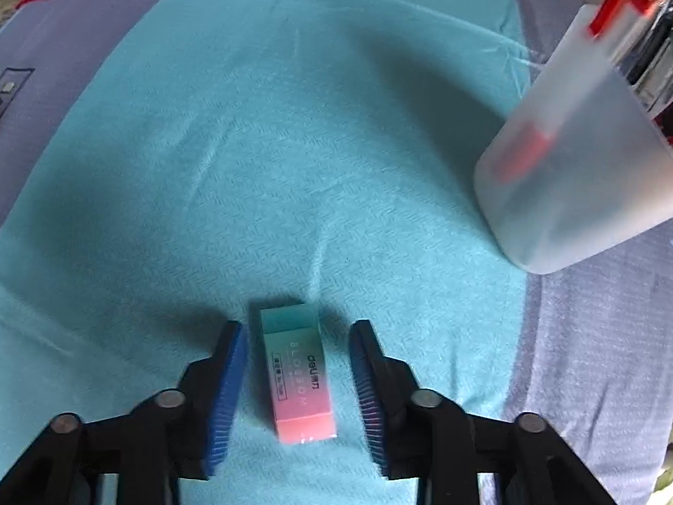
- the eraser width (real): 0.7 inches.
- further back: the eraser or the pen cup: The eraser.
